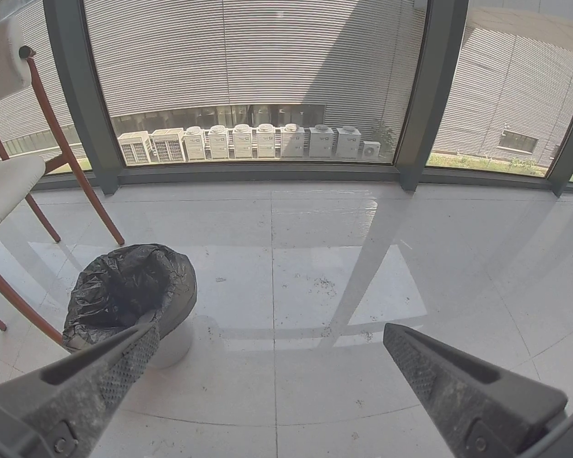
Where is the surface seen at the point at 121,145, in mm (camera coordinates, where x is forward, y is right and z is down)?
(918, -774, -386)

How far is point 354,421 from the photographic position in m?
0.439

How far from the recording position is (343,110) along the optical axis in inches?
35.75

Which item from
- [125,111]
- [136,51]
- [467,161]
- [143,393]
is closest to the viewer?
[143,393]

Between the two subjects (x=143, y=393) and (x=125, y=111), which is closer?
(x=143, y=393)

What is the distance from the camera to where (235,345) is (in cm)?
55.8

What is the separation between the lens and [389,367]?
52.4 centimetres

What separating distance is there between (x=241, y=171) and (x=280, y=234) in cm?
37.3

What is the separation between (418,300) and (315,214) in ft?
1.531

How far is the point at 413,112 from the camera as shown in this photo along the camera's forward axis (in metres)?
0.877

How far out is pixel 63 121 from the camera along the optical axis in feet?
2.584

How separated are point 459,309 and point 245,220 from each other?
0.777 metres

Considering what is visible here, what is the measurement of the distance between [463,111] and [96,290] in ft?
4.825

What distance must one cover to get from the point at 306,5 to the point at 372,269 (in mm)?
928

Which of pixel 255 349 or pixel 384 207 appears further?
pixel 384 207

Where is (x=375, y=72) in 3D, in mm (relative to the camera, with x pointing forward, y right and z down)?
(799, 364, -614)

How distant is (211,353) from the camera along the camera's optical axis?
1.767ft

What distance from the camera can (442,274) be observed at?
707 millimetres

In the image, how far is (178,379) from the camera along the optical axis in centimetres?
48.2

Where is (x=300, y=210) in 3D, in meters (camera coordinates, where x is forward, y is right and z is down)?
(0.912, 0.055, -0.073)

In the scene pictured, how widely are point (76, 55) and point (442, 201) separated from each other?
5.385ft

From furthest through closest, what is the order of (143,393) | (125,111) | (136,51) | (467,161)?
(467,161) → (125,111) → (136,51) → (143,393)

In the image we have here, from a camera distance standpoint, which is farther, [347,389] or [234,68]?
[234,68]
